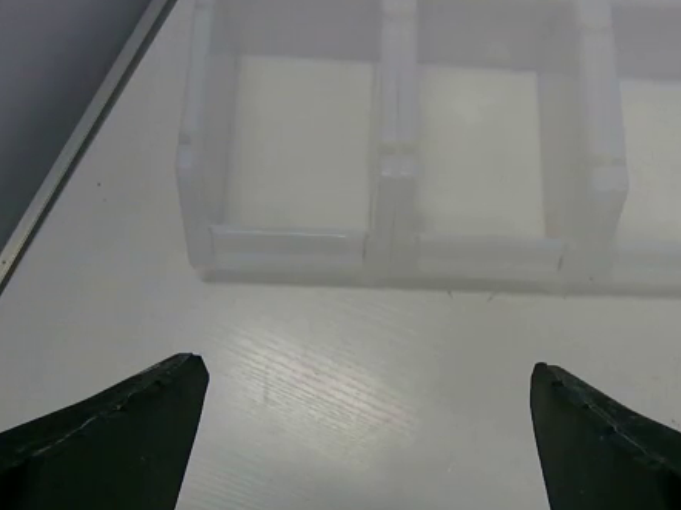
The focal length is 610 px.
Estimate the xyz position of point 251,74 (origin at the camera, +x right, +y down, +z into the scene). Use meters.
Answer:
(-0.061, -0.126, 0.443)

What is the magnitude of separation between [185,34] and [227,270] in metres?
0.18

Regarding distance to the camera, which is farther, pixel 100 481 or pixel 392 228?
pixel 392 228

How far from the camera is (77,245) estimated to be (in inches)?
15.98

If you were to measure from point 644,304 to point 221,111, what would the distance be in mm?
304

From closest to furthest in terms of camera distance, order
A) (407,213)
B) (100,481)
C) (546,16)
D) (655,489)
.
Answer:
(655,489) → (100,481) → (407,213) → (546,16)

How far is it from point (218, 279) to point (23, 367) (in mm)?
128

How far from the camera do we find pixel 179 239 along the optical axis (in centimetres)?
40.7

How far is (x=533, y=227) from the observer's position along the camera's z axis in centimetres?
40.5

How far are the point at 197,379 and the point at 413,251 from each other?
0.22 meters

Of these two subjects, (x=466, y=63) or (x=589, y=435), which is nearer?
(x=589, y=435)

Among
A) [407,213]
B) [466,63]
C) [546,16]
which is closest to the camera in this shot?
[407,213]

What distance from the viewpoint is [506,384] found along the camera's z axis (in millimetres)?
373

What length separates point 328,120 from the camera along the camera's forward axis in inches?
17.02

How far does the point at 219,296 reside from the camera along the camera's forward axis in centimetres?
39.4

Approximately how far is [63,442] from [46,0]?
407 millimetres

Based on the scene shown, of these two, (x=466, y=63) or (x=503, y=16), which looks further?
(x=466, y=63)

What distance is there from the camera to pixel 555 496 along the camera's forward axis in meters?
0.12

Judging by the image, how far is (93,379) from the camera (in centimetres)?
37.7

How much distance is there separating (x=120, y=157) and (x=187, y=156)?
0.11 metres

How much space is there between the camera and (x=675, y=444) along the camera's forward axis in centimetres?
8.6

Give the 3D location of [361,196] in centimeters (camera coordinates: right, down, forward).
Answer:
(1.5, -3.9, 41.3)

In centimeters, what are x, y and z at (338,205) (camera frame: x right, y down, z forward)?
(-0.1, -3.2, 41.1)
